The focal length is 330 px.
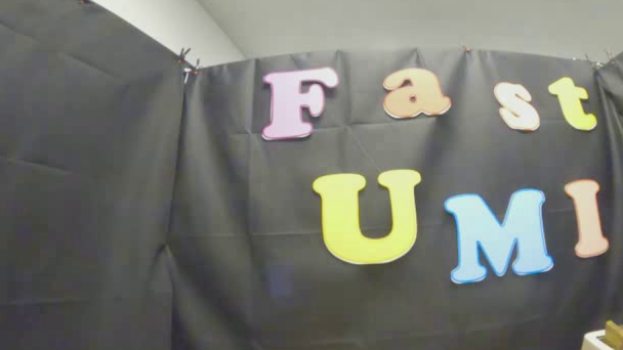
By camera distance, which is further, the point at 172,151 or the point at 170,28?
the point at 170,28

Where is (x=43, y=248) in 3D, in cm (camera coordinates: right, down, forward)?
(-72.6, 19.5, 64.1)

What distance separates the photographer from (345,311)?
918 millimetres

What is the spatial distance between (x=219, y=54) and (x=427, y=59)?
8.448 feet

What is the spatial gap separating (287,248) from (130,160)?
671 millimetres

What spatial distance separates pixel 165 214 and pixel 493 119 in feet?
4.345

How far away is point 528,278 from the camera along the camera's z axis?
2.769 ft

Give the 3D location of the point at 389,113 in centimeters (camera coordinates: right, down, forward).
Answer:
(28.8, -26.6, 117.0)

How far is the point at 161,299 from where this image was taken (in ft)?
3.299

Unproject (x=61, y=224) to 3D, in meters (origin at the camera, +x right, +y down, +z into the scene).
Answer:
(-0.713, 0.135, 0.723)

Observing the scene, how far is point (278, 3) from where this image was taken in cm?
292.3

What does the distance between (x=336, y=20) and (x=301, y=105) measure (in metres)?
2.436

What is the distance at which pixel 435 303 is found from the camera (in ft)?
2.891

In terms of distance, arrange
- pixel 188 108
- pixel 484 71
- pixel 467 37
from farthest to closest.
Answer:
1. pixel 467 37
2. pixel 188 108
3. pixel 484 71

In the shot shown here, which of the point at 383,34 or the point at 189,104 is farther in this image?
the point at 383,34

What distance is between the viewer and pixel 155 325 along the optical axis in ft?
3.055

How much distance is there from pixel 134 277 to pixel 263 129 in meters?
0.774

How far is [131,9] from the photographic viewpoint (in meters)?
1.839

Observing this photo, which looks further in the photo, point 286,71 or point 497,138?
point 286,71

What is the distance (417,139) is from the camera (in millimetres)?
1097

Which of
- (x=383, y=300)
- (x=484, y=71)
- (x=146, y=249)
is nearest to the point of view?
(x=383, y=300)

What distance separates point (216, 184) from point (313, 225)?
0.408 m

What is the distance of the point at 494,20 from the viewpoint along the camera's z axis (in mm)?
2556
